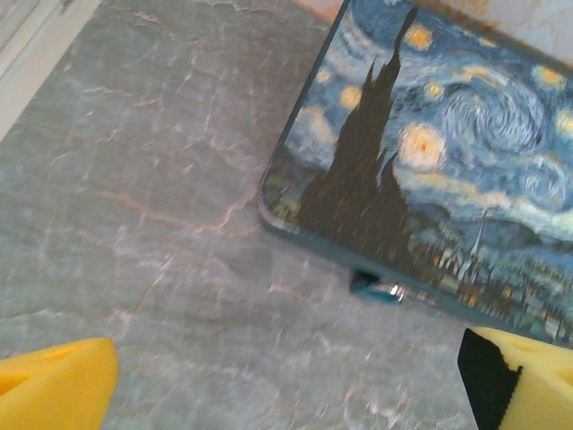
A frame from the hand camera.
What is the depth value of the spot at pixel (296, 51) (inches)?
Answer:
Approximately 9.6 inches.
is the spot at pixel (272, 378) further away than 20 inches from cam
Answer yes or no.
Answer:
No.
Taking depth into account, what's the distance between the spot at pixel (296, 51) and the spot at pixel (273, 110) (inches)?
Answer:
Approximately 1.9 inches.
Depth-wise, the spot at pixel (493, 408) or the spot at pixel (276, 93): which comes first?
Answer:
The spot at pixel (493, 408).
For this photo, is the spot at pixel (273, 110) or the spot at pixel (414, 148) closer to the camera?
Answer:
The spot at pixel (414, 148).
